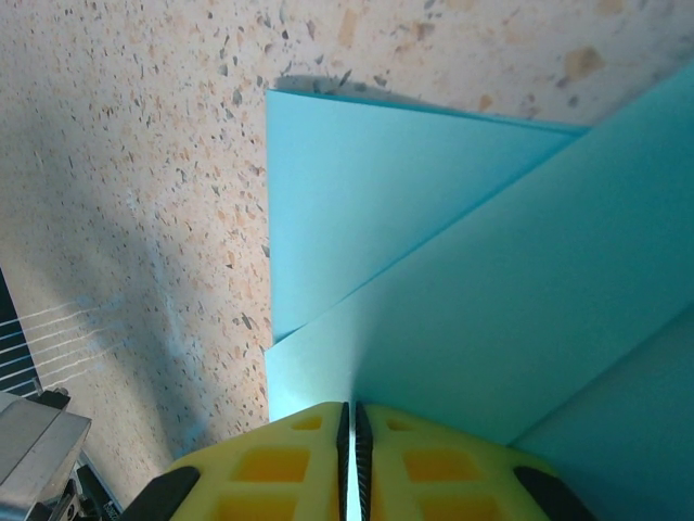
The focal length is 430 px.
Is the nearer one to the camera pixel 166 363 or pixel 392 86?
pixel 392 86

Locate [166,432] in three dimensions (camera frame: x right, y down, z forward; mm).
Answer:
(-89, 82, 206)

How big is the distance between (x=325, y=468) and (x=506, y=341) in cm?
3.3

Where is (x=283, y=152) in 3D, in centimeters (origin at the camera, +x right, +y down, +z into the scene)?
(-1.3, -2.3, 8.5)

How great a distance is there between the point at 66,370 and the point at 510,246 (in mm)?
423

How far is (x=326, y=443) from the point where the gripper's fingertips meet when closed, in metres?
0.025

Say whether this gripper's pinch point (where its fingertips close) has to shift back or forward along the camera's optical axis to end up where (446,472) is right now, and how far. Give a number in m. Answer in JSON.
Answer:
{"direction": "back", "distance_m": 0.024}

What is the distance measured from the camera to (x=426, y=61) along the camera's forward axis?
0.199 feet

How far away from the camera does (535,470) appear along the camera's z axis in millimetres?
61

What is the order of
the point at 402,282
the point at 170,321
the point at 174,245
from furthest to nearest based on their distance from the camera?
the point at 170,321 → the point at 174,245 → the point at 402,282

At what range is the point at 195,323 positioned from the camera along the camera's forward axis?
0.144 metres

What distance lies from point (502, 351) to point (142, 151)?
0.407 ft

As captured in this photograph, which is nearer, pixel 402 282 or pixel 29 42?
pixel 402 282

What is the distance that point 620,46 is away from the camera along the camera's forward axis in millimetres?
45

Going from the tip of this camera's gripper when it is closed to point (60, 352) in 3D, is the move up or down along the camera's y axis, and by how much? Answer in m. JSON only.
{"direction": "down", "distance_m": 0.042}

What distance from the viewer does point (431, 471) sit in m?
0.070

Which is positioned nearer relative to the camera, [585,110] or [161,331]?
[585,110]

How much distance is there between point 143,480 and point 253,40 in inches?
11.37

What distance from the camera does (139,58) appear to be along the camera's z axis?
0.119 m

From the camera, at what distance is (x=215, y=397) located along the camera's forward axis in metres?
0.150

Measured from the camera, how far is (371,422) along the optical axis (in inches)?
3.03

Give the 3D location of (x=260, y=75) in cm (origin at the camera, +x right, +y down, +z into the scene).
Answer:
(-1.8, -3.9, 8.6)

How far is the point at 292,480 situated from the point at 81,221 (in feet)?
0.629

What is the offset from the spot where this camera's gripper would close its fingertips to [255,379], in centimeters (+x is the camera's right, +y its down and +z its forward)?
(-2.9, -0.1, 3.2)

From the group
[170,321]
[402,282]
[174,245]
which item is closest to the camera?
[402,282]

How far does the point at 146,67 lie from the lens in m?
0.117

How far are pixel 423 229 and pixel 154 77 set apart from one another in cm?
9.4
